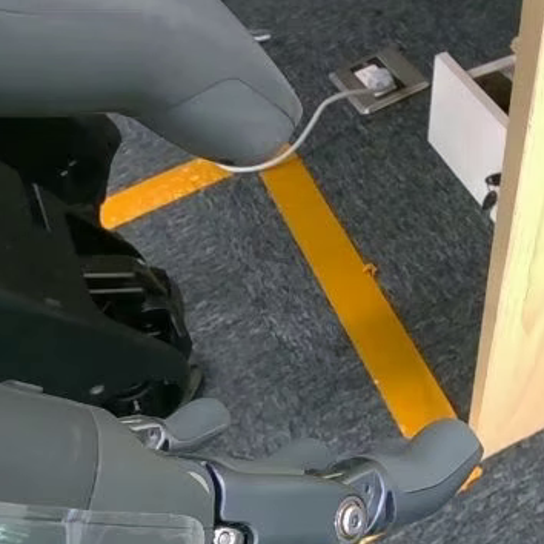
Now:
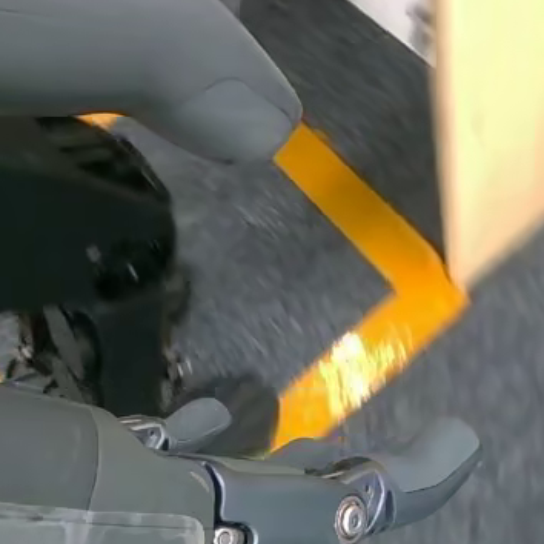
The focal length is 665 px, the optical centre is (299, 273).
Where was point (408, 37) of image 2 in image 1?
[480, 198]
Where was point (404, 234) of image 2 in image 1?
[429, 389]
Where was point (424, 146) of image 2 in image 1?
[470, 304]
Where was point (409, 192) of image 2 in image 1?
[444, 346]
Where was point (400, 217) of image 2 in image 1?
[429, 370]
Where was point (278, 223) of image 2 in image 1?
[308, 345]
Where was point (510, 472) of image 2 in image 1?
out of view
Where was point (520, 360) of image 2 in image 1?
out of view
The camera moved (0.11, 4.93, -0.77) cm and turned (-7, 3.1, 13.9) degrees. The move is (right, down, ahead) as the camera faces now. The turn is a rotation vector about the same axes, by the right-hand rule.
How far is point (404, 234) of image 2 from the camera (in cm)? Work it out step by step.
Same point in image 1: (429, 389)
Lens distortion: small
Without the rotation = (429, 389) rotated by (7, -3.1, -13.9) degrees = (405, 277)
Disparity in y = 277 - 234 = 43 px
Pixels from centre = 277 - 273 = 4 px
Depth = (focal length × move down - pixels from centre × move ahead) / disparity = (665 × 4.93 - 4 × (-0.77)) / 43 = (3278.45 - (-3.08)) / 43 = 3281.53 / 43 = 76.3 cm
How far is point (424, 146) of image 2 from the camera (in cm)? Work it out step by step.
Same point in image 1: (470, 304)
Lens distortion: small
Without the rotation = (470, 304) rotated by (7, -3.1, -13.9) degrees = (426, 186)
Disparity in y = 186 - 146 = 40 px
Pixels from centre = 186 - 273 = -87 px
Depth = (focal length × move down - pixels from centre × move ahead) / disparity = (665 × 4.93 - (-87) × (-0.77)) / 40 = (3278.45 - 66.99) / 40 = 3211.46 / 40 = 80.3 cm
